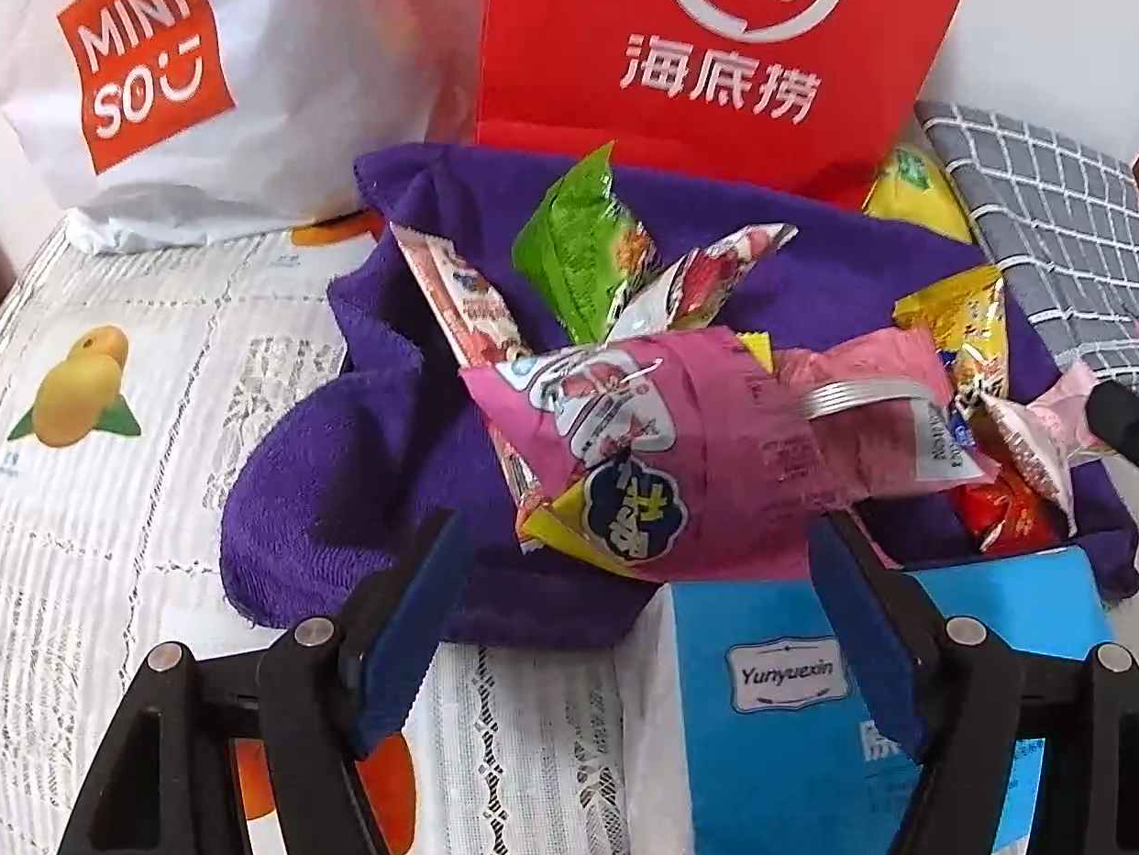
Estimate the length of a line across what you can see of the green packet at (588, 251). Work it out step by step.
Actual span ≈ 4.7 cm
Endpoints: (538, 291), (633, 216)
Apparent span = √((633 - 538)² + (291 - 216)²) = 121 px
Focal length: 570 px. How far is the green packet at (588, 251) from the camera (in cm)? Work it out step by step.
Distance = focal length × actual span / apparent span = 570 × 4.7 / 121 = 22.1 cm
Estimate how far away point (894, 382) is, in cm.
17.2
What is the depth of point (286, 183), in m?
0.21
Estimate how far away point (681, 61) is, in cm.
23.1
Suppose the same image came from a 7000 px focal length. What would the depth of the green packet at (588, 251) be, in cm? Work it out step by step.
Distance = focal length × actual span / apparent span = 7000 × 4.7 / 121 = 271.9 cm
